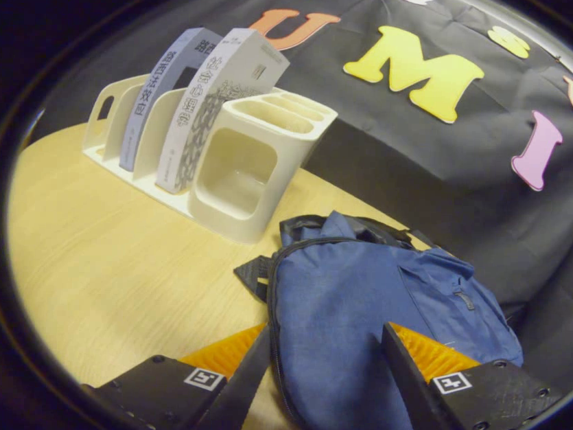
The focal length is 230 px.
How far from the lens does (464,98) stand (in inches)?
16.77

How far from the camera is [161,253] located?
0.207 m

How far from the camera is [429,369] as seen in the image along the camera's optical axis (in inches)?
2.47

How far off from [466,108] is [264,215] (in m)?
0.672

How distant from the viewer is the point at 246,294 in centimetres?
20.2

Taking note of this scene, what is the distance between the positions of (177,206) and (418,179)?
1.958 feet

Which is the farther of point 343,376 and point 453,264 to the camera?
point 453,264

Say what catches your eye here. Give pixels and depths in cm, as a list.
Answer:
- schoolbag (359, 324): 15.0 cm

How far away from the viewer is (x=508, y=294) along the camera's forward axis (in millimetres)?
479

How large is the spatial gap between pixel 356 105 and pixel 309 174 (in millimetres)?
280

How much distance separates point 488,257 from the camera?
1.738 ft

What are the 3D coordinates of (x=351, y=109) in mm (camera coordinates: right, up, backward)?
(170, 355, -574)

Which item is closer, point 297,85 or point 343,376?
point 343,376

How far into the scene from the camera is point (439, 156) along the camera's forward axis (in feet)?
1.680

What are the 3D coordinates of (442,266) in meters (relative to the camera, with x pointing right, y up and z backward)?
(0.237, -0.082, -0.275)

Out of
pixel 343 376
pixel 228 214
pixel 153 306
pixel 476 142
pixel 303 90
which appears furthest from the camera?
pixel 303 90

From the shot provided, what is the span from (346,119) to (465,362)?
2.180ft

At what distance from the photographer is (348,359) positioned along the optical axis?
0.121m
